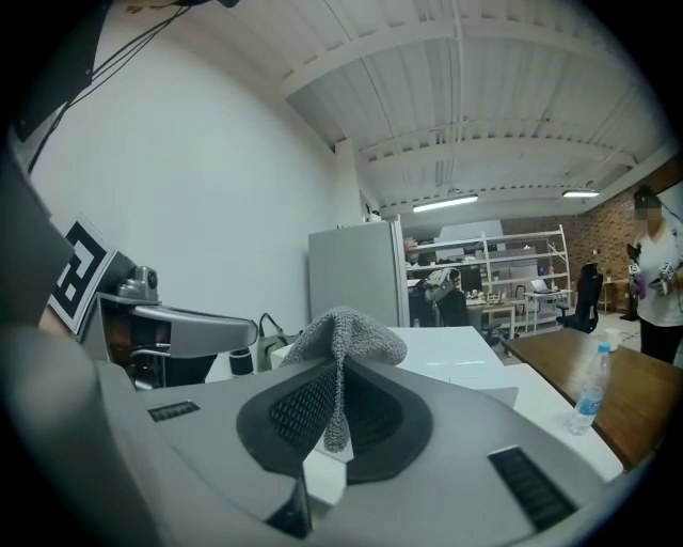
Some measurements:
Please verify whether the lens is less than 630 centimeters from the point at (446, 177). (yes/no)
Yes
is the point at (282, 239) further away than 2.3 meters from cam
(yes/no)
No
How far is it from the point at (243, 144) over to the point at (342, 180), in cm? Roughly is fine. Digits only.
124
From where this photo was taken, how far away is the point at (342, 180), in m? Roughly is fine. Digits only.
1.80
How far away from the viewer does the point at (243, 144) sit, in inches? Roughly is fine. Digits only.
30
